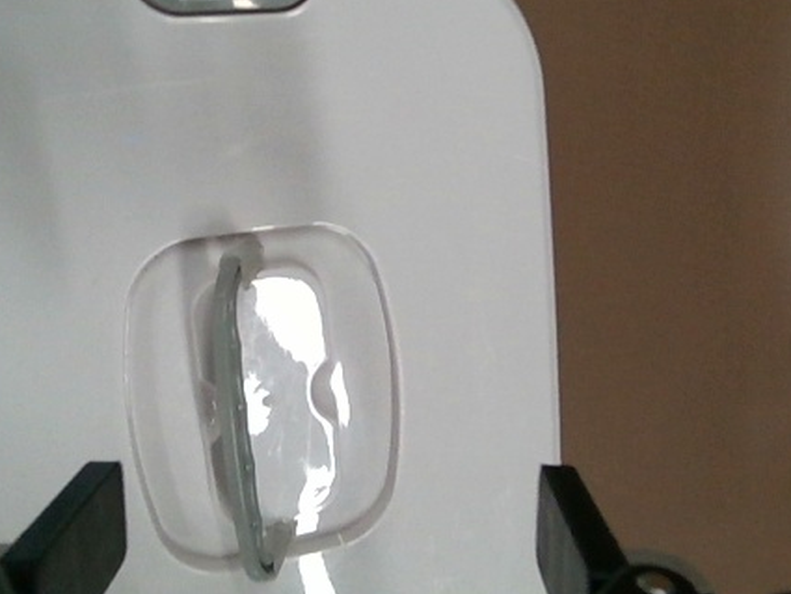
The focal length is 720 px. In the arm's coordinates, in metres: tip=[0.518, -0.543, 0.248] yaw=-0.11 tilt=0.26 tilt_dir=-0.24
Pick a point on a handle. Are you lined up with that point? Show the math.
Handle: at (265, 542)
Where the gripper would land: (276, 371)
Error right in the picture: about -0.007 m
Error up in the picture: about -0.062 m
Picture right, in the arm's axes = (cos(yaw), sin(yaw)) = (cos(-0.11), sin(-0.11)) = (0.994, -0.110)
Picture up, in the arm's axes = (-sin(yaw), cos(yaw)) = (0.110, 0.994)
Move = error right * picture right + error up * picture up = -0.007 * (0.994, -0.110) + (-0.062) * (0.110, 0.994) = (-0.014, -0.061) m
Target = tip + move = (0.518, -0.543) + (-0.014, -0.061) = (0.504, -0.604) m
Distance to move = sqrt((-0.014)^2 + (-0.061)^2) = 0.063 m
Lined up (within 0.02 m)? 0.063 >= 0.02, so no
